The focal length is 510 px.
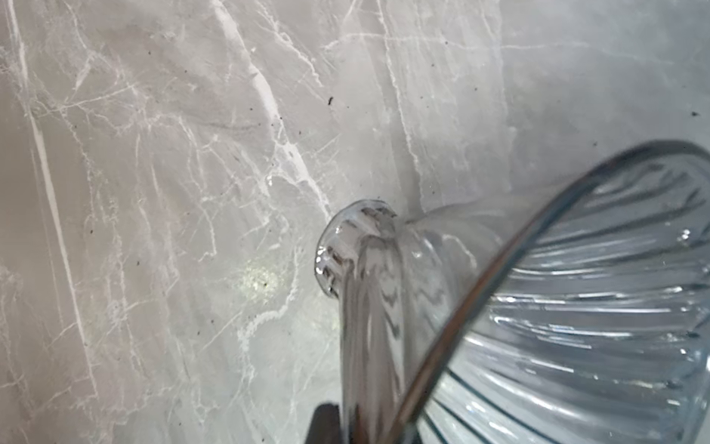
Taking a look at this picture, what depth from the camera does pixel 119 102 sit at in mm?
233

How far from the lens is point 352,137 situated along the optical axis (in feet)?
0.601

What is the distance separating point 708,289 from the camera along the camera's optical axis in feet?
0.452

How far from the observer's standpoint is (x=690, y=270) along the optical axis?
139 millimetres

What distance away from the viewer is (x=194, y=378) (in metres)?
0.218

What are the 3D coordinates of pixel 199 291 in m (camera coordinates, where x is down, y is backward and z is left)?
(0.024, -0.216, 0.063)

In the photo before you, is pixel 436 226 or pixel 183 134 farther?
pixel 183 134

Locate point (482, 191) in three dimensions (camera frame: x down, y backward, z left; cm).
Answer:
(-1.0, -16.4, -4.1)

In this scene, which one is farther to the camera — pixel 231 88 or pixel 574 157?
pixel 231 88

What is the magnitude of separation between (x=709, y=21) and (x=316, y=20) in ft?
0.424

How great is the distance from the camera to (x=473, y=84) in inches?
6.44

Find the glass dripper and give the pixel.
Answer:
(571, 328)

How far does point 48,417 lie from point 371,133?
19.9cm

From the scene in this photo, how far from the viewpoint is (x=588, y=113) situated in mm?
149

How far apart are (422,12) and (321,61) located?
4.2cm

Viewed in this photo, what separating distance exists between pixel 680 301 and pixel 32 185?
0.278 meters

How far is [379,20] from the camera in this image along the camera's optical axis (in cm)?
17.7

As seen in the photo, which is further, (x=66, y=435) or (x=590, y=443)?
(x=66, y=435)
